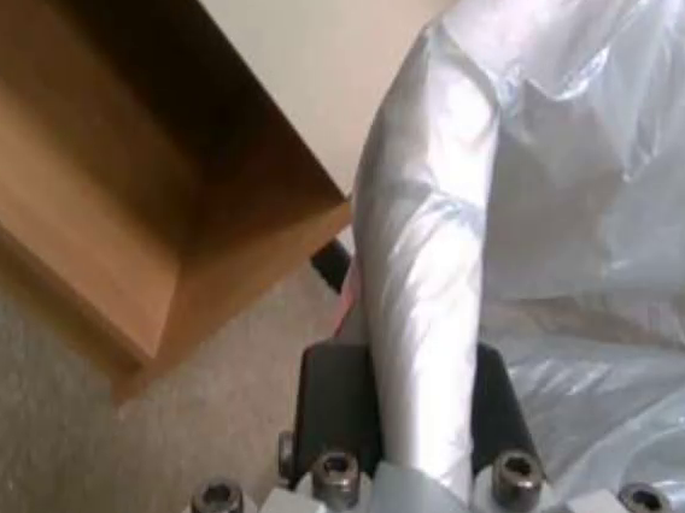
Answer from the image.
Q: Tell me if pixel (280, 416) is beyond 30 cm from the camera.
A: yes
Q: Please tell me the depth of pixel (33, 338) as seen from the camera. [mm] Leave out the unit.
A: 486
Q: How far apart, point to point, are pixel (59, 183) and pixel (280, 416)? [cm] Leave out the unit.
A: 33.1
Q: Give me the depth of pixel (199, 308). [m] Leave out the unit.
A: 0.463
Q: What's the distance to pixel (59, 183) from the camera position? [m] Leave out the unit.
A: 0.483
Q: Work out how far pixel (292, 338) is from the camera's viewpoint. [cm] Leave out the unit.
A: 78.0
